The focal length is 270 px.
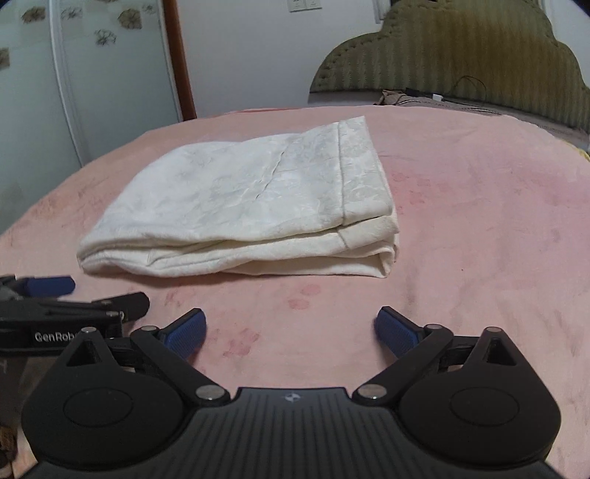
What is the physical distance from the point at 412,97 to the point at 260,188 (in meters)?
1.149

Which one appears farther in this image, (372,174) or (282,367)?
(372,174)

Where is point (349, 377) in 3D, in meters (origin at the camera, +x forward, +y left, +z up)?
(0.119, -0.025, -0.061)

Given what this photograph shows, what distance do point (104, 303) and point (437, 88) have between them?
1529mm

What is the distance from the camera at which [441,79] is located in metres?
1.057

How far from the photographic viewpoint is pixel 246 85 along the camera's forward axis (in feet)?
4.372

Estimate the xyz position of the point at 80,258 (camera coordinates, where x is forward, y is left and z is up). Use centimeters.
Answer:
(19.3, 19.4, -1.0)

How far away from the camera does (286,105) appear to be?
1.374 m

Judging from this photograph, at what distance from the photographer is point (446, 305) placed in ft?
0.469

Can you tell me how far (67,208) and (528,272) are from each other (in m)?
0.592

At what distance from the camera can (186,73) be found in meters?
1.297

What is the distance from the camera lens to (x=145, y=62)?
100.1cm

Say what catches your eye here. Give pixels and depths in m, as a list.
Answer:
- white sliding wardrobe [92,81]: 0.723 m

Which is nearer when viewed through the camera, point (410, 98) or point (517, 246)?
point (517, 246)

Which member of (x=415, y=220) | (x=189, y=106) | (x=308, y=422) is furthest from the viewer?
(x=189, y=106)

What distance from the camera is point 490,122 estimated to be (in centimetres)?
51.5

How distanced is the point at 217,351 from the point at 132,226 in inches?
4.61

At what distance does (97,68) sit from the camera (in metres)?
0.724
